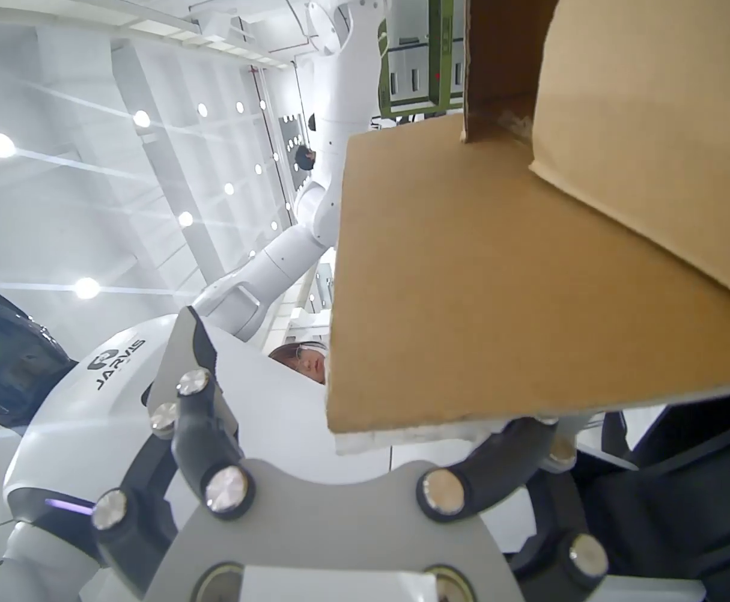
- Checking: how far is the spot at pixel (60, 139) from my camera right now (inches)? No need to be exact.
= 114
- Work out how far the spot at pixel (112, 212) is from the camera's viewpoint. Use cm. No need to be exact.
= 355
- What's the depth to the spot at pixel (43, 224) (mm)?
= 2762
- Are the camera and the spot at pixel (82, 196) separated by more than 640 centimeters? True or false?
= False.
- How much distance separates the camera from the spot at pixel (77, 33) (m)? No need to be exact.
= 2.92
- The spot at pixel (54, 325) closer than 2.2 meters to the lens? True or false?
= False.
